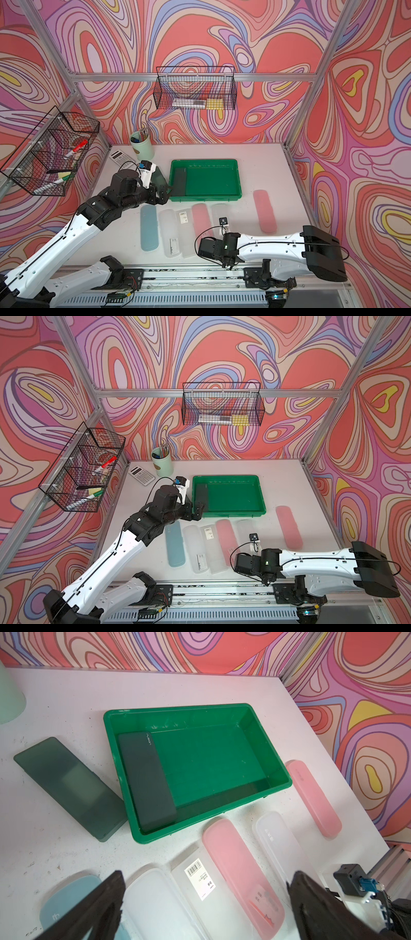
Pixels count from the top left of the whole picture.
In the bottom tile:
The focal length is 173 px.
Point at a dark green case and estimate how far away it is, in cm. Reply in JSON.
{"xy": [69, 786], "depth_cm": 29.2}
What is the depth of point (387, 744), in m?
0.535
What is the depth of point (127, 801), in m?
0.281
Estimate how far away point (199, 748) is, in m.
0.438
